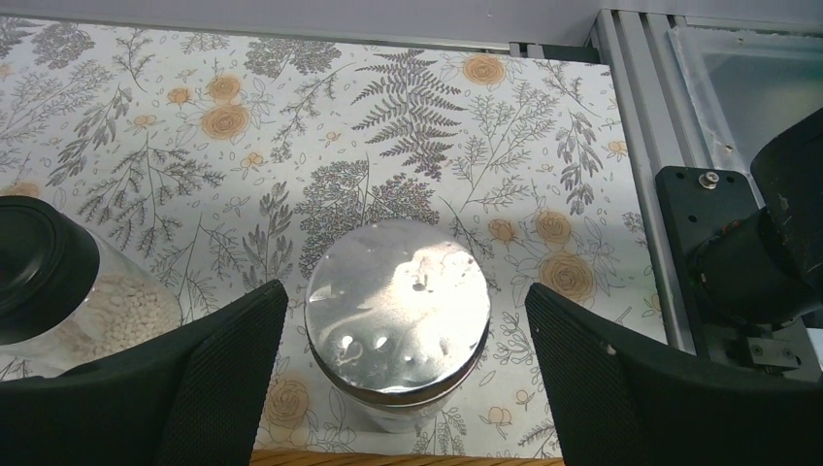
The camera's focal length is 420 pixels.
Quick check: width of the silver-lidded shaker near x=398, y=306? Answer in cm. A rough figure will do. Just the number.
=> 6
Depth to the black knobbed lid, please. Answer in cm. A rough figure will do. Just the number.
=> 18
